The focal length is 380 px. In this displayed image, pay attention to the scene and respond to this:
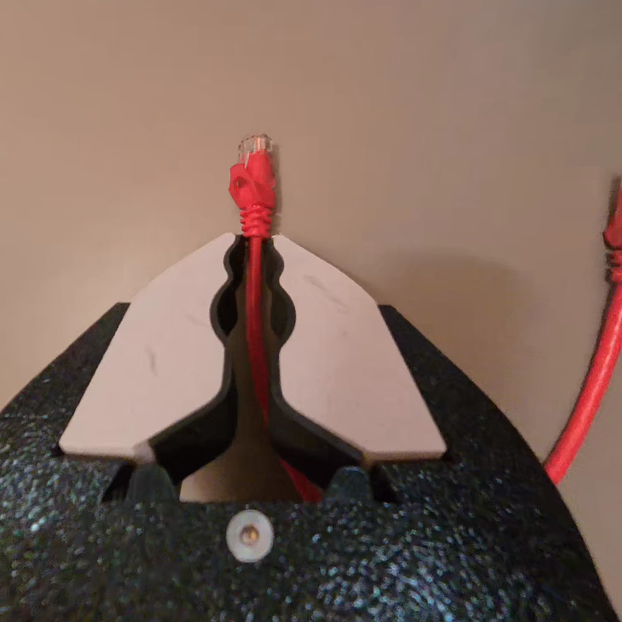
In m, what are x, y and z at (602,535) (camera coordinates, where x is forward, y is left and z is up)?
(0.152, -0.093, -0.072)

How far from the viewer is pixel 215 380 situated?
0.07 metres

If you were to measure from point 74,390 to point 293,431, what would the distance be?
0.04 meters

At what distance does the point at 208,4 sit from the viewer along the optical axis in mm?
143

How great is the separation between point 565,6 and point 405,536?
0.642 ft

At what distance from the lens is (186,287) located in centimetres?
9.6

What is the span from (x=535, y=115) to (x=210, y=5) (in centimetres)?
13.6

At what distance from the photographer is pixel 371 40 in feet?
0.48

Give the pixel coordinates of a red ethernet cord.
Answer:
(255, 290)

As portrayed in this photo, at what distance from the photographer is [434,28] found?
150mm

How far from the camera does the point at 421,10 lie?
0.490ft

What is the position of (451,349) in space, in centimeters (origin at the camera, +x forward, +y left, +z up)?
(15.0, -4.8, -1.2)

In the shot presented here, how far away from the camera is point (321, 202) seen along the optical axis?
0.481 feet

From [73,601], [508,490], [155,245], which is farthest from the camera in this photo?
[155,245]

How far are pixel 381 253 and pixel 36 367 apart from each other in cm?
14.1

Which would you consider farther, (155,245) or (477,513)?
(155,245)

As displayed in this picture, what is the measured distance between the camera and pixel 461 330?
15.0 centimetres

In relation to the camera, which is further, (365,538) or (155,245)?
(155,245)
